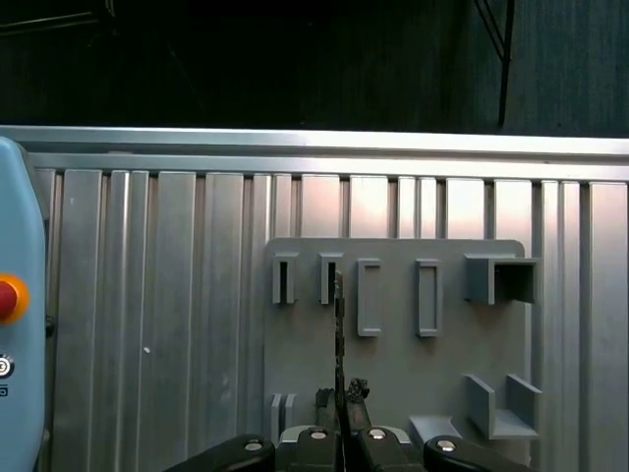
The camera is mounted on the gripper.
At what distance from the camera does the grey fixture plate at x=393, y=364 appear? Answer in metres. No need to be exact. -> roughly 0.31 metres
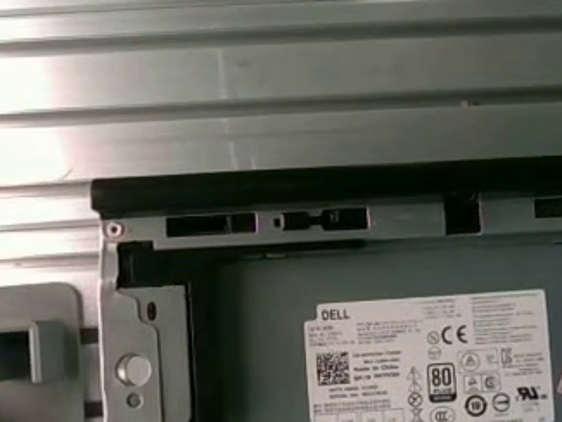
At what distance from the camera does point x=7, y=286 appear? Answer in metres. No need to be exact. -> roughly 0.36 metres
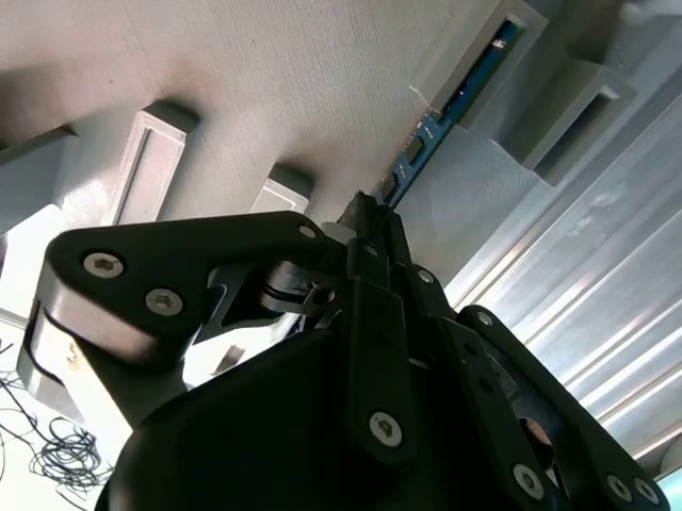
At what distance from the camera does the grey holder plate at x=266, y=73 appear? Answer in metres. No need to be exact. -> roughly 0.14 metres
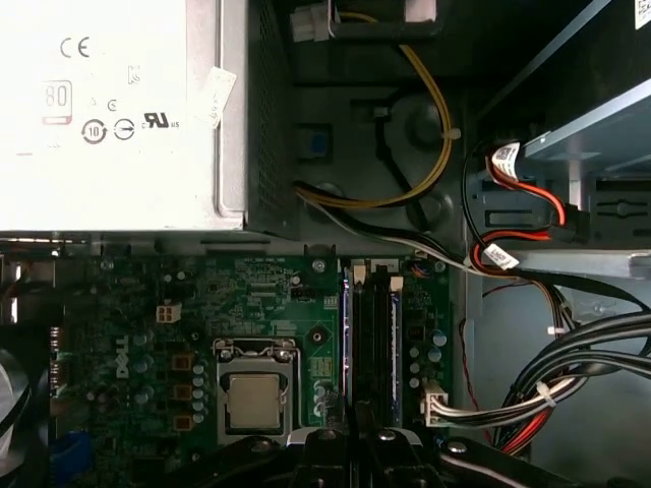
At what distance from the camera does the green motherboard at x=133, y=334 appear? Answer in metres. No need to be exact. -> roughly 0.25 metres
